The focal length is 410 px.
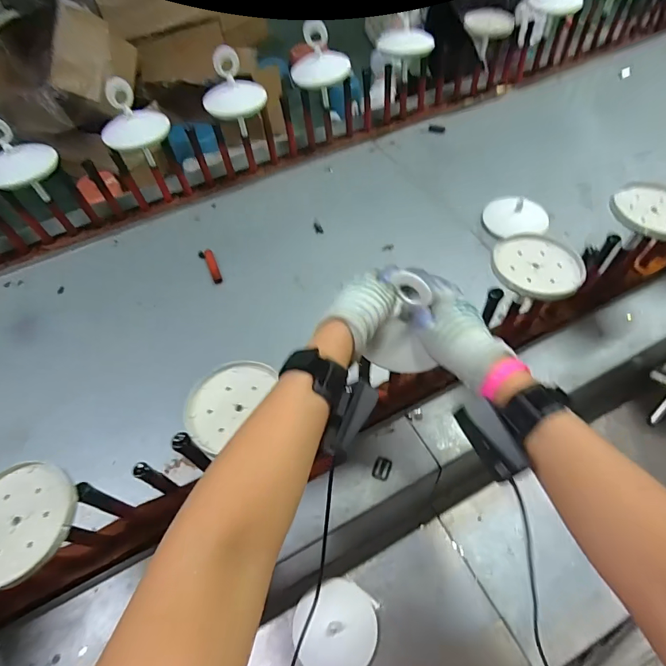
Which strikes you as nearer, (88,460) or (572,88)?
(88,460)

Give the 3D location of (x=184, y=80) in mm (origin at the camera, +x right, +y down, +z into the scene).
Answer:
(-771, -1313, 2142)

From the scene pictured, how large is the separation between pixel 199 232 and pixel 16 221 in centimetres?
33.8

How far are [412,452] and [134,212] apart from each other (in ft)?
2.51

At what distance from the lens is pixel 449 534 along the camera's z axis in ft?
2.27

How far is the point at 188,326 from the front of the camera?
0.75m

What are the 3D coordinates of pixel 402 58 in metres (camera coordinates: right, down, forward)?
(0.156, -0.618, 0.927)

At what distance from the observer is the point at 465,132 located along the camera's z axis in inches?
40.03

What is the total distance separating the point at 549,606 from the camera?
633 millimetres

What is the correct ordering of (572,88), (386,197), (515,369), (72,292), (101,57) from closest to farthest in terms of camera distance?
(515,369)
(72,292)
(386,197)
(572,88)
(101,57)

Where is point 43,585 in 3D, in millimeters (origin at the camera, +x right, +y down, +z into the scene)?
(-349, 305, 498)

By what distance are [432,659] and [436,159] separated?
0.97m

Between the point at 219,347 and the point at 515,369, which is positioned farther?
the point at 219,347

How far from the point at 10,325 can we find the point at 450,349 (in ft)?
2.67

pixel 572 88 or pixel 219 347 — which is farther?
pixel 572 88

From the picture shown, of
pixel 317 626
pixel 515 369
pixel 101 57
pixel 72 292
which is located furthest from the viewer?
pixel 101 57

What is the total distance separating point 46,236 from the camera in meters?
0.85

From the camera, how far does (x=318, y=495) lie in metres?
0.56

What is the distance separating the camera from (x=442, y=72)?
0.98 m

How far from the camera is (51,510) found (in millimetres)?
401

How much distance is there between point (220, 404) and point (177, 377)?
314mm

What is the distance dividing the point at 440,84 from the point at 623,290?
652 millimetres

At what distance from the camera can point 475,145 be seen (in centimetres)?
99.8
